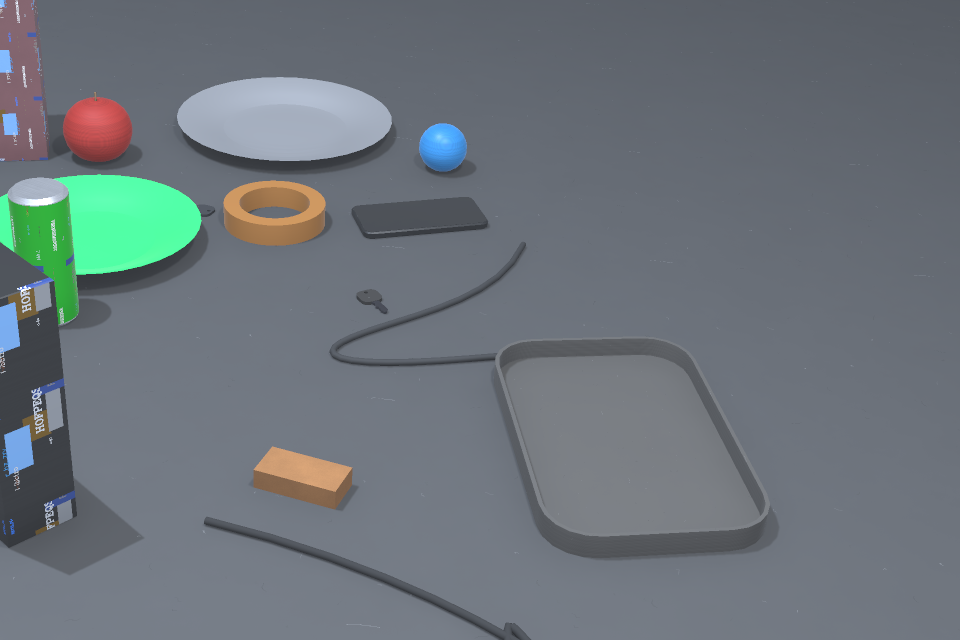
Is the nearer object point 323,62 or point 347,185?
point 347,185

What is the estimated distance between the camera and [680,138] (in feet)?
5.949

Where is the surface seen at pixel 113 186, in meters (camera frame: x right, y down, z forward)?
(-0.402, -0.146, 1.540)

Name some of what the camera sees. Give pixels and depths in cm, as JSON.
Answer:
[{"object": "plate", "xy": [284, 119], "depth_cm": 176.6}, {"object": "phone", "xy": [418, 217], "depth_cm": 154.9}]

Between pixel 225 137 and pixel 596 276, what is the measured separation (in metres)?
0.516

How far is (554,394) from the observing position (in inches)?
50.19

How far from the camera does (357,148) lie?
5.488 feet

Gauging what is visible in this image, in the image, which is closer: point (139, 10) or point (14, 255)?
point (14, 255)

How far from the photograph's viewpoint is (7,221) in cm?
146.2

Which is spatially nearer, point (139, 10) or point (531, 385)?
point (531, 385)

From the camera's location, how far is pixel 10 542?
1.049m

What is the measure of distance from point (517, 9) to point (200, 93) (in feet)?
2.071

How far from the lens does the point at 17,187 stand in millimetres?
1266

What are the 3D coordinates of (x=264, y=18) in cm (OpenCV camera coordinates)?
(-32.1, -45.0, 209.5)

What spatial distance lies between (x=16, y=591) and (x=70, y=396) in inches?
9.84

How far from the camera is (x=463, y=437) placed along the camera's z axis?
1213 millimetres

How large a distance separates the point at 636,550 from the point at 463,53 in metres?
1.102

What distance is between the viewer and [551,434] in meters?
1.221
